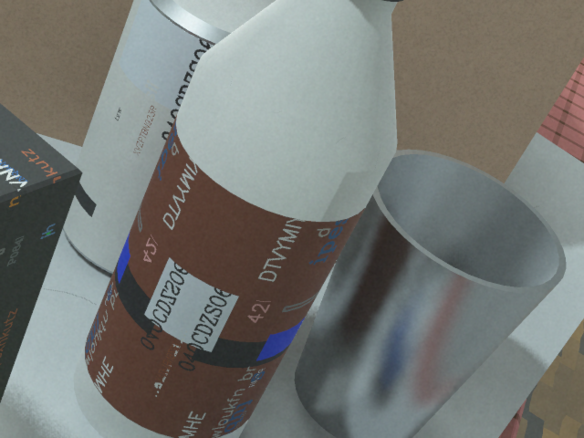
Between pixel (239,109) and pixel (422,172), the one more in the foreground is pixel (239,109).
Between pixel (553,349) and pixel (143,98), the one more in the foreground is pixel (143,98).
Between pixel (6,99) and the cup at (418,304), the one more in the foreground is the cup at (418,304).
